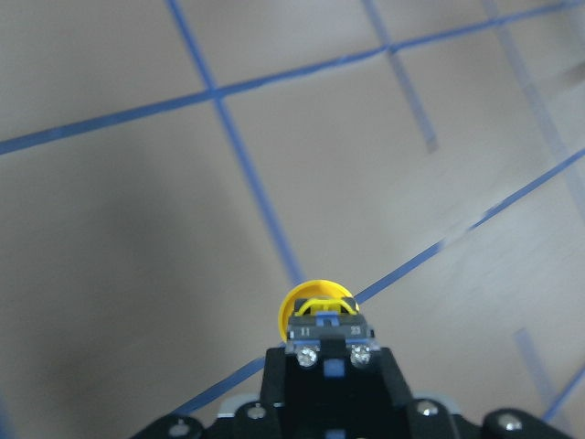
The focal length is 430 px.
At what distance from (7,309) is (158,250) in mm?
102

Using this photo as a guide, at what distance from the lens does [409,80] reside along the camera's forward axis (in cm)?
41.4

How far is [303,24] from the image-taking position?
15.27 inches

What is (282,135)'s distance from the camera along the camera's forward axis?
14.17 inches

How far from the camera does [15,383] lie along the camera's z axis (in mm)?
274

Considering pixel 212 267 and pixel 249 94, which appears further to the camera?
pixel 249 94

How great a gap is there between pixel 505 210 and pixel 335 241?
19.4cm

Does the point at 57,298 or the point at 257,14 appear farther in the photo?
the point at 257,14

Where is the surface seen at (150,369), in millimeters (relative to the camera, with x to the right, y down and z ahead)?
(-104, 106, 298)

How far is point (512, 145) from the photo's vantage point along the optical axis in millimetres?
443

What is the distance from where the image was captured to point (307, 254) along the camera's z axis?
0.35 meters

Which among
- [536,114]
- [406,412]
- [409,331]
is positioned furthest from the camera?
[536,114]

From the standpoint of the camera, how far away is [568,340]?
41.7cm

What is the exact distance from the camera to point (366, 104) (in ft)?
1.29

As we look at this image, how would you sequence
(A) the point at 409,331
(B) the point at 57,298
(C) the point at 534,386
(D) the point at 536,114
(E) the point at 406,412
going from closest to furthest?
(E) the point at 406,412
(B) the point at 57,298
(A) the point at 409,331
(C) the point at 534,386
(D) the point at 536,114

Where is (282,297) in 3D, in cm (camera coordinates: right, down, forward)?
(-1.3, 6.2, 33.4)

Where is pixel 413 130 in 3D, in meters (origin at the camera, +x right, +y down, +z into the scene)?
(0.108, -0.084, 0.406)

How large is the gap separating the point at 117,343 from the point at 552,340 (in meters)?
0.39

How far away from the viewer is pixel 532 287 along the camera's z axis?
1.382ft

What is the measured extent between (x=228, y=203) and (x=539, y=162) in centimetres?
33.6

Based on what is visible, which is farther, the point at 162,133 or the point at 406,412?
the point at 162,133

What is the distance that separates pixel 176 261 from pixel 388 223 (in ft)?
0.60

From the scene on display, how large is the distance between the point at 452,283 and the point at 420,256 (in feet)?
0.13
